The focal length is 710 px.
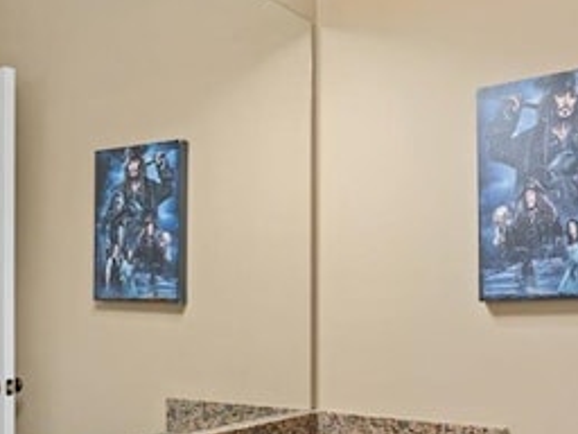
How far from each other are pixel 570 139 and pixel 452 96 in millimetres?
331

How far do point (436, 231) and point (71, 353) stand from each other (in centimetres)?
87

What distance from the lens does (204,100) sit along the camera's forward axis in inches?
72.6

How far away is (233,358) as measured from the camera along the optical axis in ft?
5.91

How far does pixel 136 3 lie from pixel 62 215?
1.69 feet

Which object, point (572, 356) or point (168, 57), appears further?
point (168, 57)

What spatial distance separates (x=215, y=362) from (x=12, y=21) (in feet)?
2.80

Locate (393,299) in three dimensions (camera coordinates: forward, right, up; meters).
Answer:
(1.78, 0.27, -0.21)

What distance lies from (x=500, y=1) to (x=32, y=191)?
3.66 ft

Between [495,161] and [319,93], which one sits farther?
[319,93]

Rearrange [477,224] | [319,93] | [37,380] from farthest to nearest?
[319,93], [477,224], [37,380]

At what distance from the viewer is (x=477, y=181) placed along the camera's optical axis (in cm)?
165

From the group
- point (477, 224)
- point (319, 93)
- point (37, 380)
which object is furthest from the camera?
point (319, 93)

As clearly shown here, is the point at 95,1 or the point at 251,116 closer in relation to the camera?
the point at 95,1

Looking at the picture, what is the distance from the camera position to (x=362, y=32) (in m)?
1.94

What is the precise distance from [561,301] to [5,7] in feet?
4.07

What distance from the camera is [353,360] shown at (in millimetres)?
1829

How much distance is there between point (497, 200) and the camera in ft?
5.24

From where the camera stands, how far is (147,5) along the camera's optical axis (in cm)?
170

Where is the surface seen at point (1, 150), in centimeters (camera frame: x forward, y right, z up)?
(138, -51, 11)

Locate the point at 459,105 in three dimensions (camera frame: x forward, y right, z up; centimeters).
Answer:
(172, 42, 27)

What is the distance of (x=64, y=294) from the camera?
58.0 inches

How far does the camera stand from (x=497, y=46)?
1.68 m
